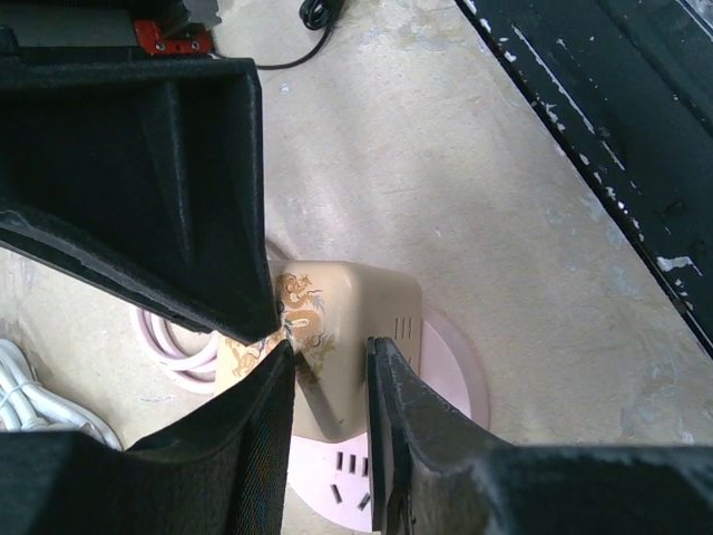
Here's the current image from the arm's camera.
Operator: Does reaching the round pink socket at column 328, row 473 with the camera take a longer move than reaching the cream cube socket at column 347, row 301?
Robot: Yes.
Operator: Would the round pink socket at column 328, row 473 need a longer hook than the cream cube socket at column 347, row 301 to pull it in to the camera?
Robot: Yes.
